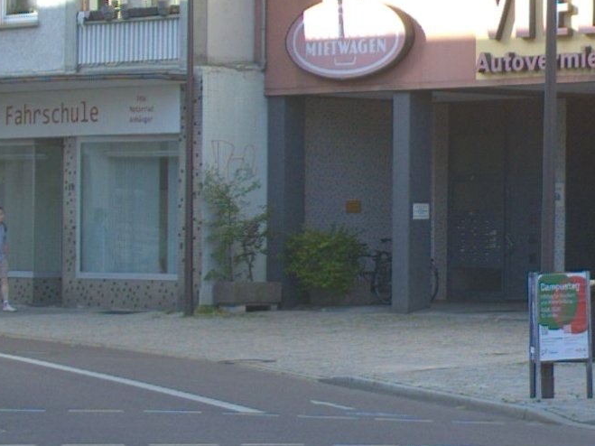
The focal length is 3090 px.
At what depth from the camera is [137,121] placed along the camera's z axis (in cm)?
5297

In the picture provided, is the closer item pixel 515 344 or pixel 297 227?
pixel 515 344

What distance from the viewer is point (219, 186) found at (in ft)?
167

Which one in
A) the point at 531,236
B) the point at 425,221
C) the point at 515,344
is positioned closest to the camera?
the point at 515,344

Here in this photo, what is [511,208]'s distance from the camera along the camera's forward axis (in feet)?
181

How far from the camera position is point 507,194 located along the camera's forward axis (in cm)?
5318

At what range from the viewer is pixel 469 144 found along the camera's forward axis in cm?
5410

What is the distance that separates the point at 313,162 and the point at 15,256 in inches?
221

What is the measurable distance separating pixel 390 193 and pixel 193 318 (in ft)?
13.8

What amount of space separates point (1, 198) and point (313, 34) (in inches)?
338

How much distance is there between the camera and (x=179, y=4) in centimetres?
5434

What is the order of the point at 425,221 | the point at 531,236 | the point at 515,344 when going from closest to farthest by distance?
1. the point at 515,344
2. the point at 425,221
3. the point at 531,236

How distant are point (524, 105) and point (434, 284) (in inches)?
138

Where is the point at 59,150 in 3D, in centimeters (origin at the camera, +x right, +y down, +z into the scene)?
(-419, -128, 5470)

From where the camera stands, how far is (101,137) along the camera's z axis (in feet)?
176

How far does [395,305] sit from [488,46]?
5.46m

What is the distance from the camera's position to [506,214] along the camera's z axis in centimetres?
5516

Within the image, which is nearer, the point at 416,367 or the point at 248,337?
the point at 416,367

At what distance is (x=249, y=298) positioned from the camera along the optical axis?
2015 inches

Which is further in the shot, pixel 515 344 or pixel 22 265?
pixel 22 265

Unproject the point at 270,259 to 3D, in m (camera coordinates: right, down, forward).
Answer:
(-0.45, 0.59, 50.98)

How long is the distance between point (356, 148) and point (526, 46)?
610 centimetres

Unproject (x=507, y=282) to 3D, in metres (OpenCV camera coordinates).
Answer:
(3.65, 1.02, 53.57)
